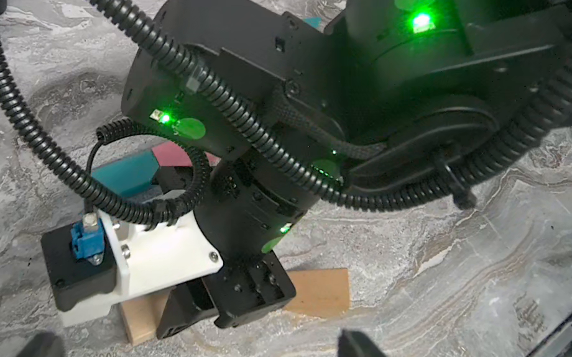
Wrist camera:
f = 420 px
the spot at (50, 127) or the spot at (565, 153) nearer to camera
spot at (50, 127)
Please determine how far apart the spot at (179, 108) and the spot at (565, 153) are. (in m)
0.552
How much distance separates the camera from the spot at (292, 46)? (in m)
0.179
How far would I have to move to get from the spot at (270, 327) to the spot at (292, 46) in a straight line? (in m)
0.241
